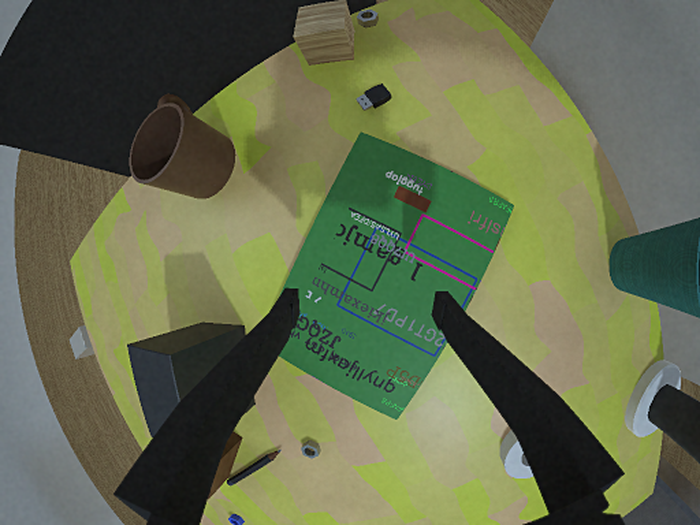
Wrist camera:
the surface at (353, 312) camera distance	21.1 cm
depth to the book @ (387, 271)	20.5 cm
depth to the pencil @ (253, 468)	23.4 cm
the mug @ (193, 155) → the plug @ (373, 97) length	15.4 cm
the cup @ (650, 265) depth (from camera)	11.8 cm
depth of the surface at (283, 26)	40.4 cm
